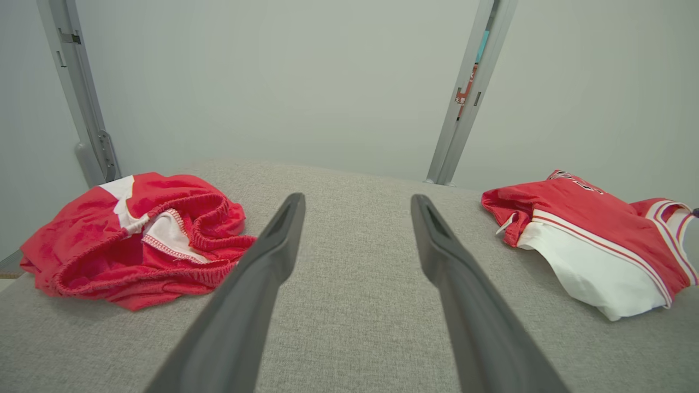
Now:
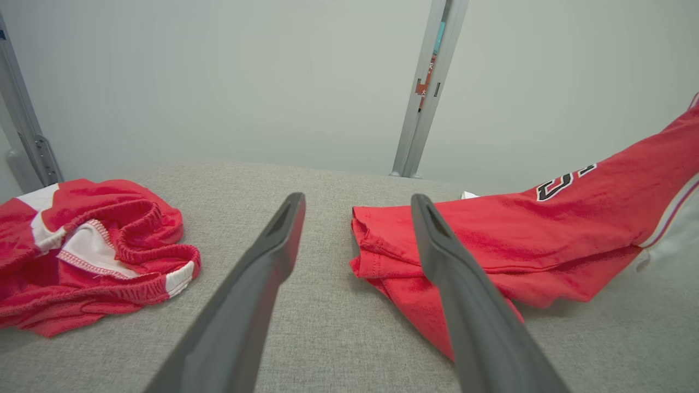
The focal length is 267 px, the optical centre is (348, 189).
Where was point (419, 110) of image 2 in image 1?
[458, 119]
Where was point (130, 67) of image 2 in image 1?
[186, 71]
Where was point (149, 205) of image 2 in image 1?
[220, 199]
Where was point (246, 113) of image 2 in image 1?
[288, 117]
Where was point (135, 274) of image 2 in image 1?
[207, 260]
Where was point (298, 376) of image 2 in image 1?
[354, 364]
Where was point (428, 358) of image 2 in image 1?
hidden
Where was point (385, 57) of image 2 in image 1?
[427, 66]
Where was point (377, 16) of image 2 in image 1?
[420, 25]
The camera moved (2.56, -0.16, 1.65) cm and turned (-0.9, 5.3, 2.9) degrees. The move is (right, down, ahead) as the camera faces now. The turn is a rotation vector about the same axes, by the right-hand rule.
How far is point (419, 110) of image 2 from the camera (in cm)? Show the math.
Same point in image 1: (458, 119)
Lens distortion: small
Corrected for the turn = (458, 119) rotated by (0.9, -5.3, -2.9) degrees = (427, 112)
Disparity in x = 427 - 419 = 8 px, too small to triangulate
Depth: about 69.7 cm
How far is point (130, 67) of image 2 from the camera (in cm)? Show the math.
Same point in image 1: (186, 71)
Lens distortion: too large to triangulate
Depth: about 60.6 cm
